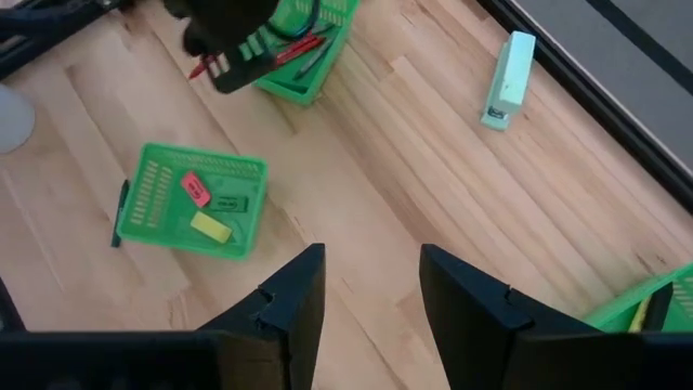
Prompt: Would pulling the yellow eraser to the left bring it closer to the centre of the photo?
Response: no

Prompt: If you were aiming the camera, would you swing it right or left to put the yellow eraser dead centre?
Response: left

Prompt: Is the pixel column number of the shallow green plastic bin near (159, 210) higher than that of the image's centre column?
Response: no

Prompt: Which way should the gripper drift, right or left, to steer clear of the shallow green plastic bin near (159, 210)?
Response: right

